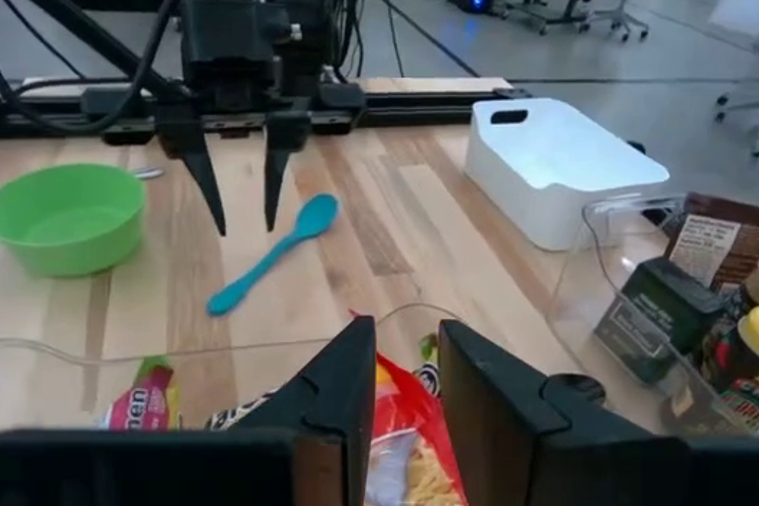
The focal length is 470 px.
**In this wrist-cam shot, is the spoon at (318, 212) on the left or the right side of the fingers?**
Left, judging by the image.

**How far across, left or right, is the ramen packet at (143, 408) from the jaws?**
I'd say 11.2 cm left.

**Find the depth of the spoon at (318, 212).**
I'd estimate 47.8 cm.

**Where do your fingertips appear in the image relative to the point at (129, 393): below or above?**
The fingertips appear above the point at (129, 393) in the image.

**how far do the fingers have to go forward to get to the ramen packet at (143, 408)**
About 7.7 cm.

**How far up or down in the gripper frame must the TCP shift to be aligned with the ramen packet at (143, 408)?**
I'd say 8.2 cm down.

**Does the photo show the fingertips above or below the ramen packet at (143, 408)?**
The fingertips appear above the ramen packet at (143, 408) in the photo.

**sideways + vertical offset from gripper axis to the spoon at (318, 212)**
You'd move 5.9 cm left and 6.8 cm down.

